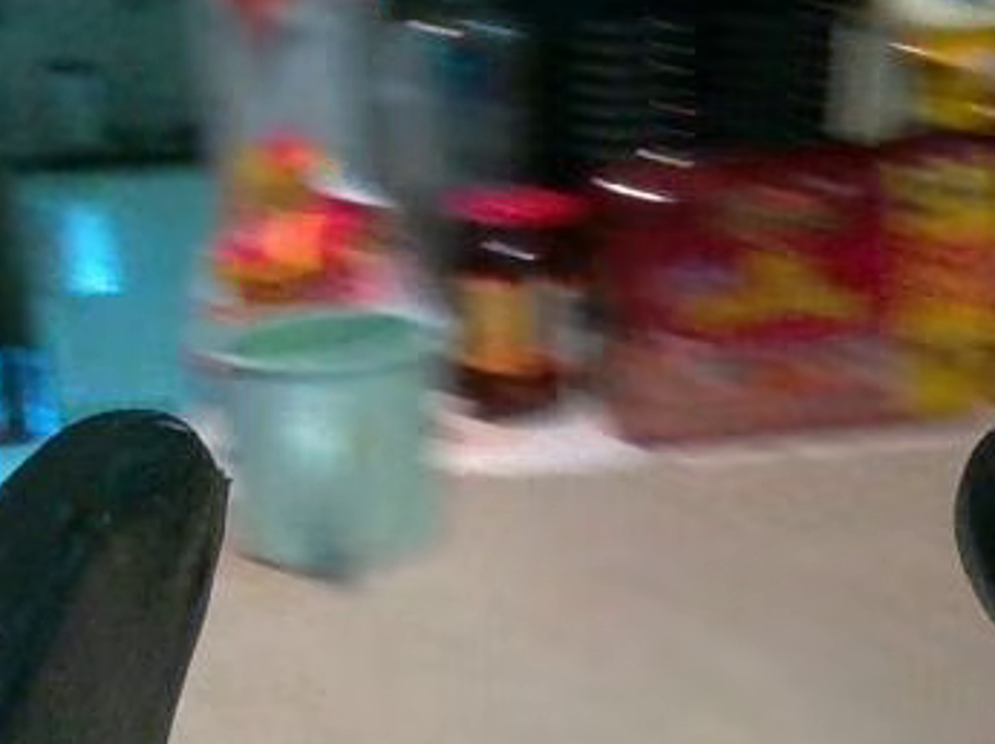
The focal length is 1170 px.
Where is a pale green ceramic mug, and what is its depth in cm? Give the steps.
Pixel: (321, 387)
Edge pixels: (232, 445), (428, 445)
Size in the image = 428 - 232 = 196 px
Physical size ~ 7.0 cm
Distance from the camera = focal length * physical size / size in the image = 1170 * 7.0 / 196 = 41.8 cm
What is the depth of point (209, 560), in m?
0.100
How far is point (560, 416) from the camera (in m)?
0.570
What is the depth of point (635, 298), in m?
0.512
